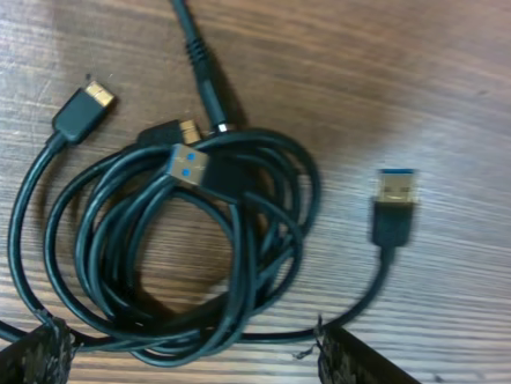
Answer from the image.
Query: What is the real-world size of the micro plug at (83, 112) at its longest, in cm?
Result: 2.7 cm
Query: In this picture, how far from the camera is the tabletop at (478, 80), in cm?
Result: 19.7 cm
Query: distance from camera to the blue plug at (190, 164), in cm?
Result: 13.8 cm
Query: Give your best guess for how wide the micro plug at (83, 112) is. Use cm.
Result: 1.5 cm
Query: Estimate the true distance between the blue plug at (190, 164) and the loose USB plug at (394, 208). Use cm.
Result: 13.3 cm
